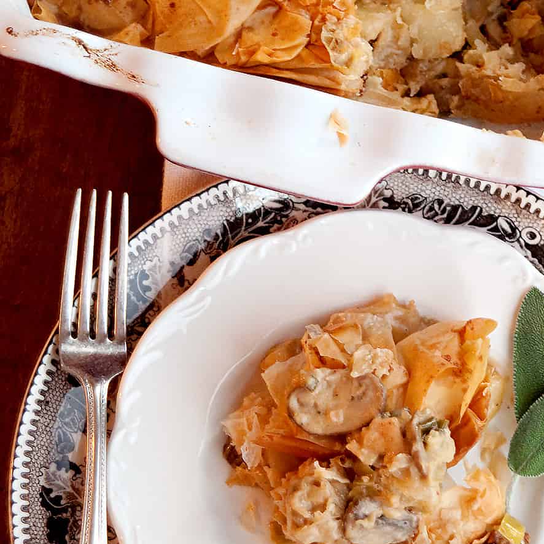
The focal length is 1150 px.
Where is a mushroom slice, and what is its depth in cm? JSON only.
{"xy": [336, 401], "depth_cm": 39.0}
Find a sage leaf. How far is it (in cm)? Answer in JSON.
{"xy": [542, 361], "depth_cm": 42.0}
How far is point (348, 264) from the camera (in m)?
0.427
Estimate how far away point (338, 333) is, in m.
0.403
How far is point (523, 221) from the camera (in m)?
0.444
